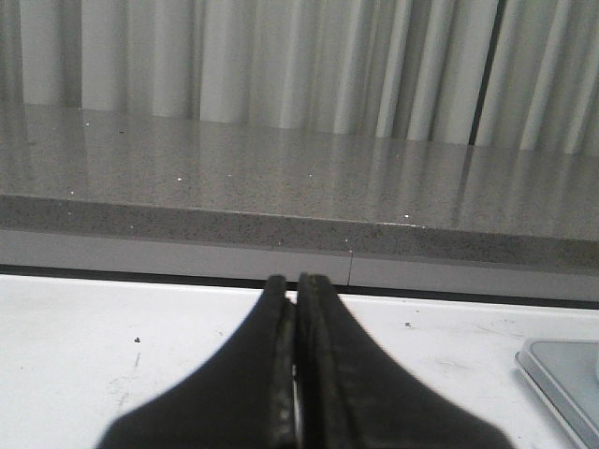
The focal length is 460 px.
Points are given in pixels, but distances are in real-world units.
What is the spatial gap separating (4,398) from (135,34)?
35.70 inches

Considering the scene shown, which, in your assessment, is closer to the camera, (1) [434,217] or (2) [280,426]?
(2) [280,426]

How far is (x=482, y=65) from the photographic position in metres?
1.10

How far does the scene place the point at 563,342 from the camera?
17.00 inches

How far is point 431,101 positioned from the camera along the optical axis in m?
1.14

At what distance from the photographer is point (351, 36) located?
1.05m

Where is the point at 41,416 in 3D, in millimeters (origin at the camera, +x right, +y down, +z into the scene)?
(-189, 156, 338)

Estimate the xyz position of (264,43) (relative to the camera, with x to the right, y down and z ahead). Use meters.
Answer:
(-0.084, -0.377, 1.084)

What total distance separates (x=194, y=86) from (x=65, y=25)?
305 mm

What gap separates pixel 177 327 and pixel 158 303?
53 mm

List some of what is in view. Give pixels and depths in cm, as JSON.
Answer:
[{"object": "white tabletop", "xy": [113, 347], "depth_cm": 42.2}]

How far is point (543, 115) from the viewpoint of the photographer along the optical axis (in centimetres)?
114.5

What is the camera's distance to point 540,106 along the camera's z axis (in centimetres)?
113.3

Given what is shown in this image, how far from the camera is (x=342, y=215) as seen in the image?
544mm

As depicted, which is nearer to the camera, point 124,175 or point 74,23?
point 124,175

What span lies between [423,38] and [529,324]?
30.35 inches

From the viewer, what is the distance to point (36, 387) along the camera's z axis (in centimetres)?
36.5

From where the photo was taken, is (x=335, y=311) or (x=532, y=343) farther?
(x=532, y=343)
